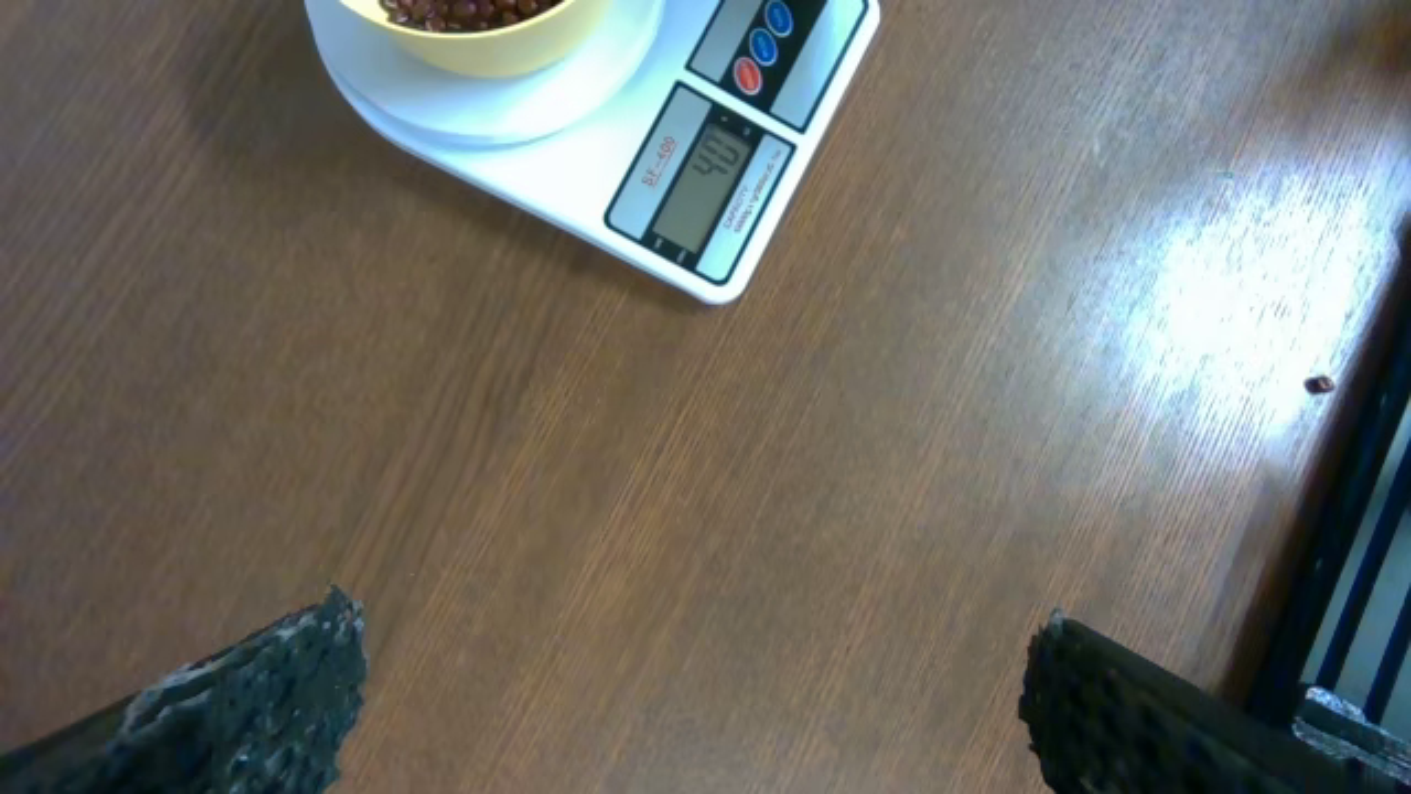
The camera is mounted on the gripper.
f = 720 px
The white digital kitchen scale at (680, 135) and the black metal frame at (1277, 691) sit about 32.4 centimeters from each other.
